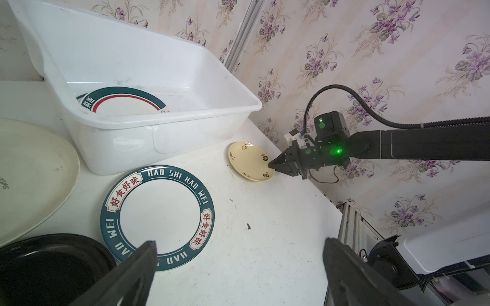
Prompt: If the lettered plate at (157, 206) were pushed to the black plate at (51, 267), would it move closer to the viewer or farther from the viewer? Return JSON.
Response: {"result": "closer"}

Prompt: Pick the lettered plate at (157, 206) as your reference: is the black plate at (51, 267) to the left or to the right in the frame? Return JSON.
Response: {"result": "left"}

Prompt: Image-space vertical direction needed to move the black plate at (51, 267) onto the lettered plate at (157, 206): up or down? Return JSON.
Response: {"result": "up"}

